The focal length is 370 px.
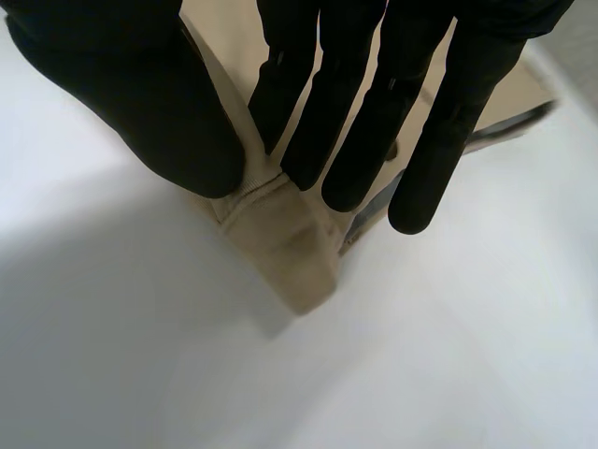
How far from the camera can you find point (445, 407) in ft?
0.60

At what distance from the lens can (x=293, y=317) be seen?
17.2 cm

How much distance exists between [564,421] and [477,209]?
0.13 meters

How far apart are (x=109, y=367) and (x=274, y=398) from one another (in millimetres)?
67

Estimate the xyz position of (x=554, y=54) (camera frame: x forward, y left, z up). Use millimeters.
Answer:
(563, -400, 257)

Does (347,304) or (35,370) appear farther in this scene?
(347,304)

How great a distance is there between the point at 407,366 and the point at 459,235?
95 millimetres

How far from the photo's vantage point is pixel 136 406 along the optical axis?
140 millimetres

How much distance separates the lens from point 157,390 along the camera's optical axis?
14.3cm

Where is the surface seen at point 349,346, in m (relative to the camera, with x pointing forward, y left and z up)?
(0.177, -0.026, -0.060)

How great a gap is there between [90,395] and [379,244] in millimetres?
150

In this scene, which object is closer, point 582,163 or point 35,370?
point 35,370

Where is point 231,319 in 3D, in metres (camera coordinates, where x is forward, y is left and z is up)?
(0.162, 0.028, -0.043)

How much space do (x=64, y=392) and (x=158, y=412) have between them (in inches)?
1.34

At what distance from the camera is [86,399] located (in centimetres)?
13.5

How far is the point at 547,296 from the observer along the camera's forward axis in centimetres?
25.2

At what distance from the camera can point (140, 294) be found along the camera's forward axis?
0.15 m

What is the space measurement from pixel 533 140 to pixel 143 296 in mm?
381

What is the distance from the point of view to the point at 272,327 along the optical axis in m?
0.17

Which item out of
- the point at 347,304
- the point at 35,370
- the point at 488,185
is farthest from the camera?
the point at 488,185

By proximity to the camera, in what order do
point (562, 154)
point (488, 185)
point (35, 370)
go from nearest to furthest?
point (35, 370) < point (488, 185) < point (562, 154)

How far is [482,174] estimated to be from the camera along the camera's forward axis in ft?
0.93
